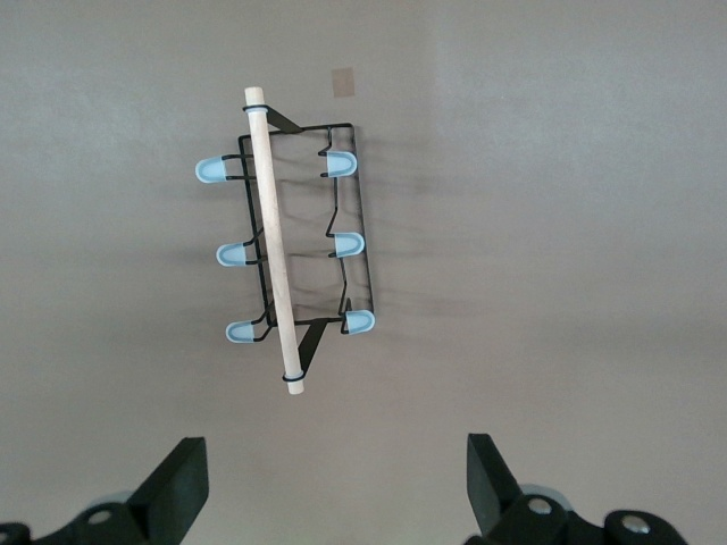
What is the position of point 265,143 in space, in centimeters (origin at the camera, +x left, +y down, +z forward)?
(7.7, -10.2, 33.3)

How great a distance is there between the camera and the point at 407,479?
592 millimetres

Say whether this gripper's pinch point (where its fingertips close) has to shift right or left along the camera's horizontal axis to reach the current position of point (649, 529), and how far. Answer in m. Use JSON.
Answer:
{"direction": "right", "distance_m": 0.070}

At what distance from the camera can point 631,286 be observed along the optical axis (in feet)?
1.72

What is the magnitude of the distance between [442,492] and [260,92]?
53.8 cm

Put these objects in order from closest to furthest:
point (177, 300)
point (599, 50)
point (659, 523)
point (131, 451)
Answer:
point (659, 523), point (599, 50), point (177, 300), point (131, 451)

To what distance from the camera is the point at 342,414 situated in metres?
0.57

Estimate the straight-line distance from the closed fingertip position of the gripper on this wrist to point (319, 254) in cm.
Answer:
37.7

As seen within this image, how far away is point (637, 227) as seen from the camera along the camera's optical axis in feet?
1.67

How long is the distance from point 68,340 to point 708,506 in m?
0.87

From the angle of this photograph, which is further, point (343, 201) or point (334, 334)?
point (334, 334)

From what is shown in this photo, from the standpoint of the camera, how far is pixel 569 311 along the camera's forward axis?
53.3cm

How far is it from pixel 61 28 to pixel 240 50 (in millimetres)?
197

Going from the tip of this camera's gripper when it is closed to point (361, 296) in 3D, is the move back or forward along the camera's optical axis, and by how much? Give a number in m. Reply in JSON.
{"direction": "forward", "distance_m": 0.373}

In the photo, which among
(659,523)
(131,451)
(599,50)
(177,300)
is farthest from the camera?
(131,451)

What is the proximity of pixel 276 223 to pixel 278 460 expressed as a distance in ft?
1.26

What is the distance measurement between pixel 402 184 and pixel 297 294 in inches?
7.20

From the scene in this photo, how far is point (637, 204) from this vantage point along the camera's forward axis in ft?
1.65

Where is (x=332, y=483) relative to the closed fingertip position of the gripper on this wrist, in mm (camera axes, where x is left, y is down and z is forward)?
(37, 218, 433)

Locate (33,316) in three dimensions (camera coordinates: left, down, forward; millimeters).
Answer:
(426, 49, 556)

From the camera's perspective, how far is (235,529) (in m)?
0.62

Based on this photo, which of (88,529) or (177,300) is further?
(177,300)

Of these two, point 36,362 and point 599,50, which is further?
point 36,362

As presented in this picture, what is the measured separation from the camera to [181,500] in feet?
0.42

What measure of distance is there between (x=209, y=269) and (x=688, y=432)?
643 mm

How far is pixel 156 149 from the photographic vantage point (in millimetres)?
505

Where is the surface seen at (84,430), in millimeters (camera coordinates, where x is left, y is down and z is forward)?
(384, 208, 592)
